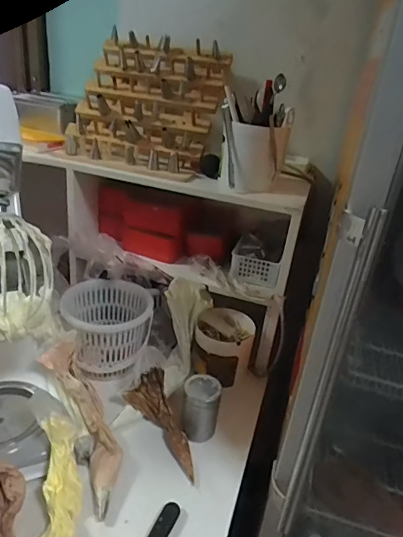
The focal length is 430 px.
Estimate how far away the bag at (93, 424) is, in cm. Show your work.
Edges: (47, 348), (107, 511)
True span ~ 28.1 cm
Apparent span = sqrt((107 - 47)**2 + (511 - 348)**2) = 174 px
Distance from the camera = focal length * true span / apparent span = 430 * 28.1 / 174 = 69.4 cm
